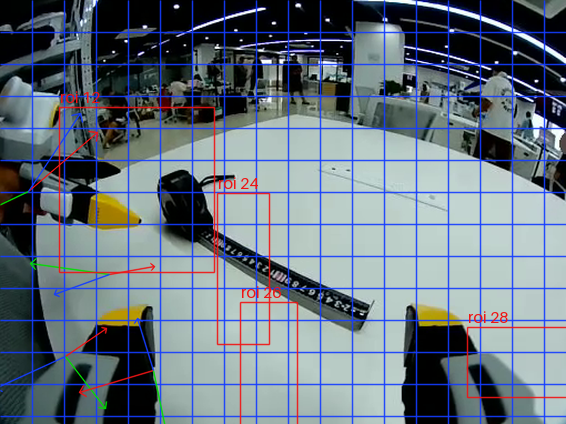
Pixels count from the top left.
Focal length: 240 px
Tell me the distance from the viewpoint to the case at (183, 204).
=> 11.1 inches.
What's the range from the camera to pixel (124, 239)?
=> 11.8 inches.
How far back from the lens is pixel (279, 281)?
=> 9.5 inches.
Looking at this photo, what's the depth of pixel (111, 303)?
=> 8.0 inches.
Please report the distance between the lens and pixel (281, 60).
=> 201.4 inches.
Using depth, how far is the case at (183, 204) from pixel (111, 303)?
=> 6.2 inches.
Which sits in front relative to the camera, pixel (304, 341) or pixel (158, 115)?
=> Pixel (304, 341).
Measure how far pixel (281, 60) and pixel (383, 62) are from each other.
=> 101.1 inches.
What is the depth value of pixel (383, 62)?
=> 170.8 inches.
